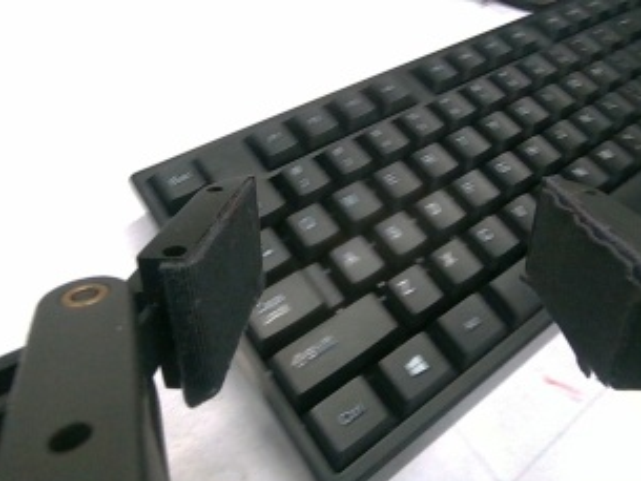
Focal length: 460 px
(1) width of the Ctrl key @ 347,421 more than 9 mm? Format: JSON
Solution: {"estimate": true}
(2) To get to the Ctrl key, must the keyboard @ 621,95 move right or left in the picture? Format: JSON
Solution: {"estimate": "left"}
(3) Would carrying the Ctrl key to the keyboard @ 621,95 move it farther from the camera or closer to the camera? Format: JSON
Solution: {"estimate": "farther"}
